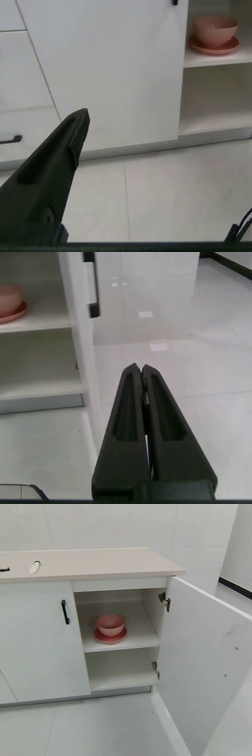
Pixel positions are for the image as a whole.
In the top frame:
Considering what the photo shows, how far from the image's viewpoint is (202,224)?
0.704 meters

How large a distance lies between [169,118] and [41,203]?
0.731m

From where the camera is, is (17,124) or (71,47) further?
(17,124)

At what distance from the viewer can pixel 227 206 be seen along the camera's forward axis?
739mm

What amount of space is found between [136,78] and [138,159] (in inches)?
14.64

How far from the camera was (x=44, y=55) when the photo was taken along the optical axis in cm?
62.7

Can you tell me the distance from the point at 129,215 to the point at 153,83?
43.7 cm

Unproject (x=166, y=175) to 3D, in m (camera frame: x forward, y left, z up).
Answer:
(0.859, -0.157, -0.188)

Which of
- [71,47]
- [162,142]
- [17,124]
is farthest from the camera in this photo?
[162,142]

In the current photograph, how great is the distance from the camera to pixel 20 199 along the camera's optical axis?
7.5 cm

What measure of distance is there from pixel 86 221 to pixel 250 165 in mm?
641

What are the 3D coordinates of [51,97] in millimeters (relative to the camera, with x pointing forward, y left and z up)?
(708, 212, 82)

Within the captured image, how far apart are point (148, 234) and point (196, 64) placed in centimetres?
55.0

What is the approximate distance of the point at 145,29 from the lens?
593mm

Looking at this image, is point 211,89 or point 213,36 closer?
point 213,36

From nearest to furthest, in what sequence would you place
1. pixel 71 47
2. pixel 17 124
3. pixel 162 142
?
pixel 71 47
pixel 17 124
pixel 162 142

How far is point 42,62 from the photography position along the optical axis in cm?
64.0

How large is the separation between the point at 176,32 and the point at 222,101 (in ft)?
1.555

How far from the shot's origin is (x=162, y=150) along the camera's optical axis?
0.945 metres

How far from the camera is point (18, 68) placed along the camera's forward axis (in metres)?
0.649

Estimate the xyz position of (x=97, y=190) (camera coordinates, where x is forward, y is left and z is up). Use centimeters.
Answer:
(84.5, 9.8, -23.3)

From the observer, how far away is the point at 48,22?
578 millimetres

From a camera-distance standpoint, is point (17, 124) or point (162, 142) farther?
point (162, 142)
